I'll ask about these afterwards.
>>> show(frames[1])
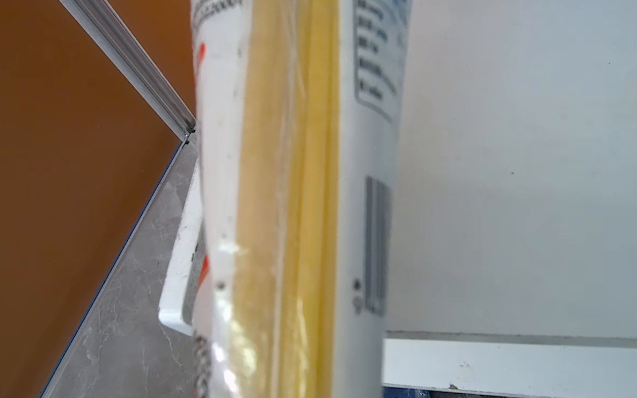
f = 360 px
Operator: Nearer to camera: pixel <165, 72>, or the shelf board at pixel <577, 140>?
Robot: Should be the shelf board at pixel <577, 140>.
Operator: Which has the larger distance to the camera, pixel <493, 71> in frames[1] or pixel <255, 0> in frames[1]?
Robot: Pixel <493, 71> in frames[1].
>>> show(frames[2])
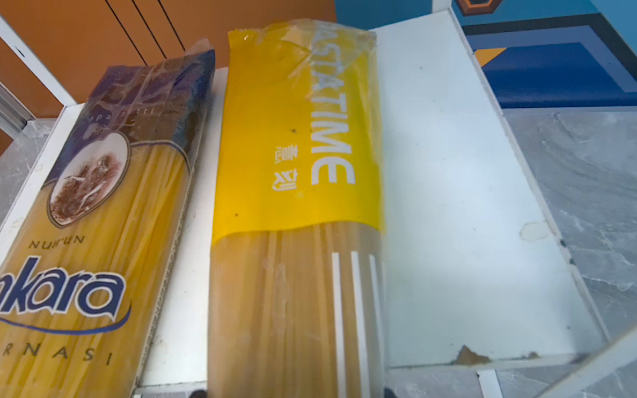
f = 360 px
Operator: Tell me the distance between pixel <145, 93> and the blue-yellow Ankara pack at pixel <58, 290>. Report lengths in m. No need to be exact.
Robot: approx 0.12m
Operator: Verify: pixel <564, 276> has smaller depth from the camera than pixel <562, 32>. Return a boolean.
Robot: true
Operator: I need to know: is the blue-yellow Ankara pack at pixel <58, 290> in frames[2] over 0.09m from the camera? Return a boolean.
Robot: true
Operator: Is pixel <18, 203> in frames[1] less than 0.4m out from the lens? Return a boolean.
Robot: false
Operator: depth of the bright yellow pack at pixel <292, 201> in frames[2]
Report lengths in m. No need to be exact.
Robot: I'd estimate 0.13m.
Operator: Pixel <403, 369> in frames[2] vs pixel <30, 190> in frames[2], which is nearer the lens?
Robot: Pixel <403, 369> in frames[2] is nearer the lens.
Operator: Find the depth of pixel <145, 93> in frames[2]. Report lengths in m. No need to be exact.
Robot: Depth: 0.21m.
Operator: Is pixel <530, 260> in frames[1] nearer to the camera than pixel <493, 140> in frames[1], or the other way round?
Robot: The nearer one is pixel <530, 260> in frames[1].
